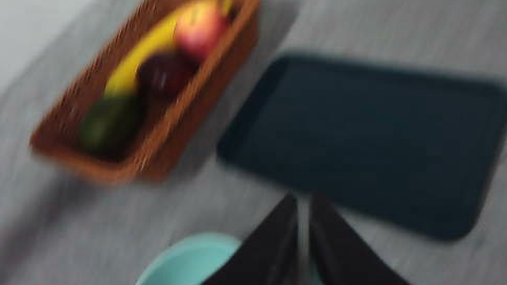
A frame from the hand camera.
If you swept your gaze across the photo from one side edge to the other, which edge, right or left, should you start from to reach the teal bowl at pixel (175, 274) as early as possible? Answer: Left.
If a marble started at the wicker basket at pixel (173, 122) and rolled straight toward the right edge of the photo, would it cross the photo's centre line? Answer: Yes.
